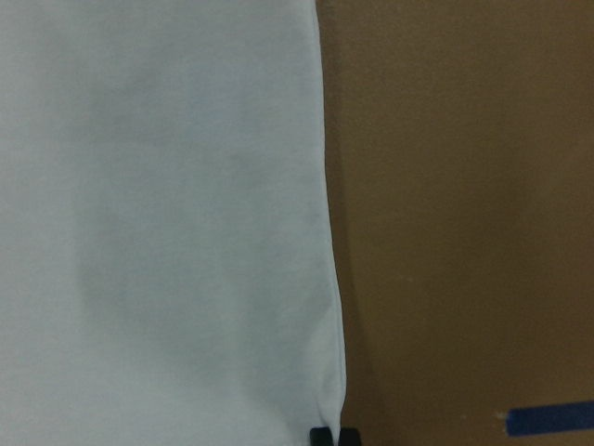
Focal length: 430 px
quick q: point (281, 72) under 27 centimeters from the cam?
[1] Yes
[2] No
Answer: [1] Yes
distance camera point (505, 80)
[1] 7.2 centimeters
[2] 15.6 centimeters
Answer: [2] 15.6 centimeters
distance from camera to point (128, 393)?
[1] 7.5 centimeters
[2] 1.6 centimeters
[3] 3.5 centimeters
[4] 16.3 centimeters
Answer: [4] 16.3 centimeters
need distance point (399, 249) to point (342, 210)
[1] 4.1 centimeters
[2] 10.7 centimeters
[3] 2.5 centimeters
[4] 6.6 centimeters
Answer: [3] 2.5 centimeters
For this image, determine the depth of point (432, 80).
[1] 32.2 centimeters
[2] 15.7 centimeters
Answer: [2] 15.7 centimeters
